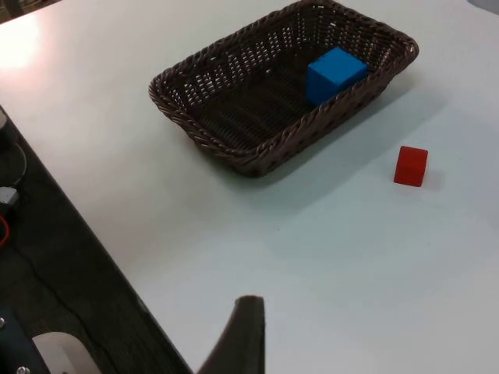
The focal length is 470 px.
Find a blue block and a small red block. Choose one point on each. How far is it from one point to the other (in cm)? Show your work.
Blue block: at (337, 70), depth ≈ 55.2 cm
Small red block: at (411, 164), depth ≈ 49.8 cm
Gap across the image ≈ 13.1 cm
Depth gap = 55.2 - 49.8 = 5.4 cm
Total distance = sqrt(gap across the image^2 + depth gap^2) = sqrt(13.1^2 + 5.4^2) = 14.2 cm
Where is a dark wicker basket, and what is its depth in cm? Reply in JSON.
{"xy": [235, 95], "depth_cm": 62.6}
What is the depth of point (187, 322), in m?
0.43
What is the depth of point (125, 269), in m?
0.47
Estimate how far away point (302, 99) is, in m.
0.61
